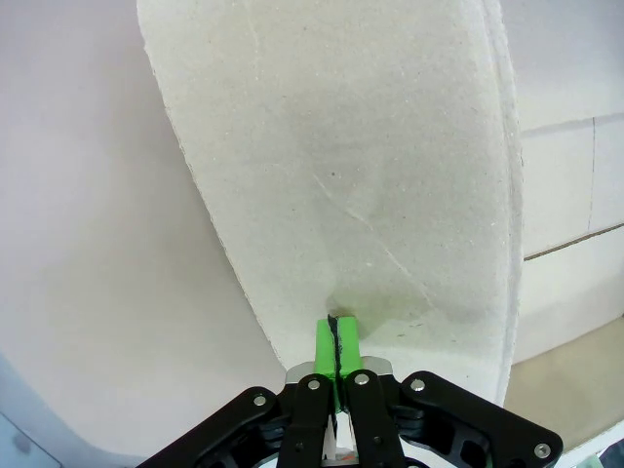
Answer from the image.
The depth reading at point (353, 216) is 11.7 cm.
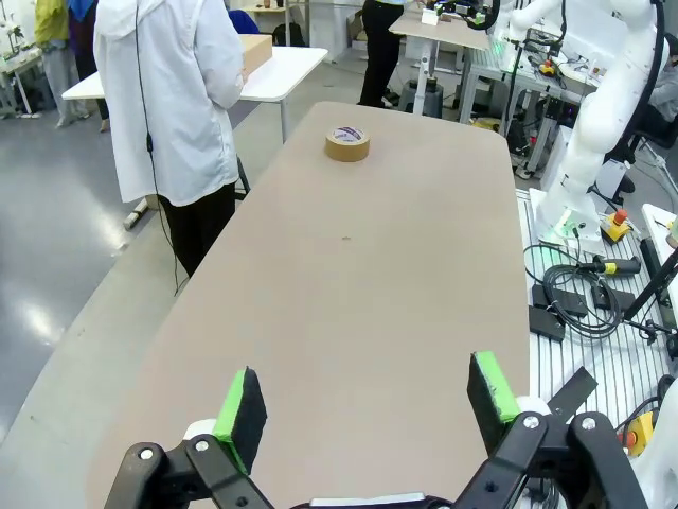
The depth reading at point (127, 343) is 151.6 cm.
